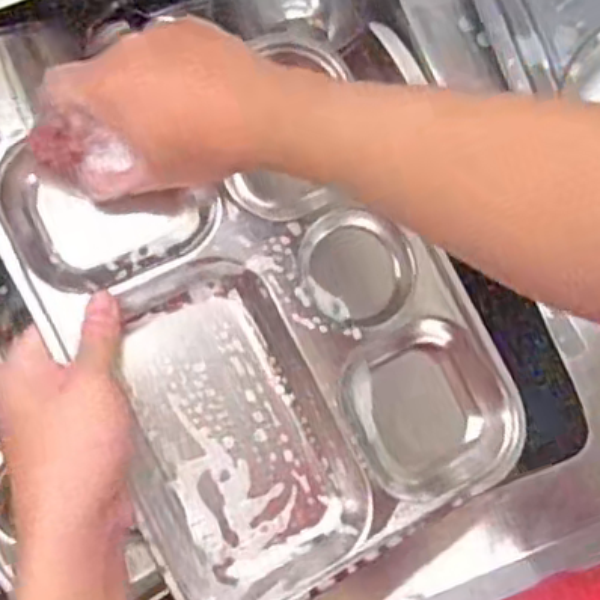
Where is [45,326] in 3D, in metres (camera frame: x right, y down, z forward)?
(-0.136, 0.014, 0.474)

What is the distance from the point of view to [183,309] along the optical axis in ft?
1.66

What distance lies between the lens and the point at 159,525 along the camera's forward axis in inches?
18.80

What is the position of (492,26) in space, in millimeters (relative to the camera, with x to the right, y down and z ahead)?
(147, -209, 668)

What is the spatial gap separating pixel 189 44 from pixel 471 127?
0.16m

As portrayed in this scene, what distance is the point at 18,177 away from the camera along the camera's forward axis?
48.7cm

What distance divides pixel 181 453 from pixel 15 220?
0.16 m

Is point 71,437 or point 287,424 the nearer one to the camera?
point 71,437

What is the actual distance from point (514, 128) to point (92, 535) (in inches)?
10.80

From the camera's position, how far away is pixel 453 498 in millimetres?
517

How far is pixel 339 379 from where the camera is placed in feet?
1.69

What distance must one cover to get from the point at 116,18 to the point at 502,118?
491 millimetres

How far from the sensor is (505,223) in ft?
1.25

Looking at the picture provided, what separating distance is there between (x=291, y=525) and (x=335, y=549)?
29 millimetres

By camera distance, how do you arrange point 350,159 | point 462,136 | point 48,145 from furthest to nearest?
1. point 48,145
2. point 350,159
3. point 462,136

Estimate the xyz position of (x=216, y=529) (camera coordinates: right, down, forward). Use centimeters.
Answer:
(-4.7, 13.0, 49.7)

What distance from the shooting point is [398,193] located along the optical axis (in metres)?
0.42

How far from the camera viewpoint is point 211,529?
496mm

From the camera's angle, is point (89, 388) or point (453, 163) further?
point (89, 388)

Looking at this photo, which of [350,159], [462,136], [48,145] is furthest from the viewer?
[48,145]

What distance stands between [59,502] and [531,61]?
1.537 ft

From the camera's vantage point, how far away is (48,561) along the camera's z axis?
16.18 inches

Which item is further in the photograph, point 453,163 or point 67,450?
point 67,450
